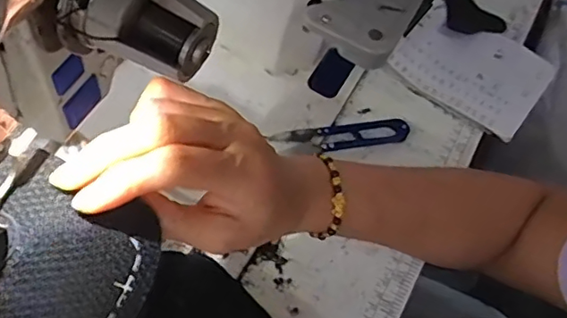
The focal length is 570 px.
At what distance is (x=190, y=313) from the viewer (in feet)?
1.167

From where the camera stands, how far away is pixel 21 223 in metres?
0.232

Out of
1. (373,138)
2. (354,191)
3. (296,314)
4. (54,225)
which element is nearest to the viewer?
(54,225)

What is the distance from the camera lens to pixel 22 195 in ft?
0.772

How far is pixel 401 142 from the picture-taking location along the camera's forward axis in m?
0.472

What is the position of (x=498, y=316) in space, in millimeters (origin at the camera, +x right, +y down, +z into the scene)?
(234, 172, 617)

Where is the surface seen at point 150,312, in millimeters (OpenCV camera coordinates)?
(-82, 95, 349)

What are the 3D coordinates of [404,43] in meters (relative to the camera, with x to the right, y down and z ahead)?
(0.107, -0.103, 0.502)

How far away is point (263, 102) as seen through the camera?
0.478m

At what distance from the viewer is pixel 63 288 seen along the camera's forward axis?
234 millimetres

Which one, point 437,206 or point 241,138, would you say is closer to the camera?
point 241,138

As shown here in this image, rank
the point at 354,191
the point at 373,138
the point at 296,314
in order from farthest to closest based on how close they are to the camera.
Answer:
1. the point at 373,138
2. the point at 296,314
3. the point at 354,191

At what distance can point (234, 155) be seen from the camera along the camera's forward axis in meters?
0.248

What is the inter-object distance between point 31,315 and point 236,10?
11.46 inches

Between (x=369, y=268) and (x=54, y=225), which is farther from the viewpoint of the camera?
(x=369, y=268)

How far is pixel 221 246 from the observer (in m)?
0.271

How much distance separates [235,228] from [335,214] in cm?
7.6

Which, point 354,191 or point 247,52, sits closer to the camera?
point 354,191

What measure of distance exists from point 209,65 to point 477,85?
231 mm

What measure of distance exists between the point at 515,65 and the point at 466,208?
19.8cm

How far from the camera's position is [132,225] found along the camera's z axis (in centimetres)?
24.4

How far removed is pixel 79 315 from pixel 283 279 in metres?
0.203

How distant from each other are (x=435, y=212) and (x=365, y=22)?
14.6 cm
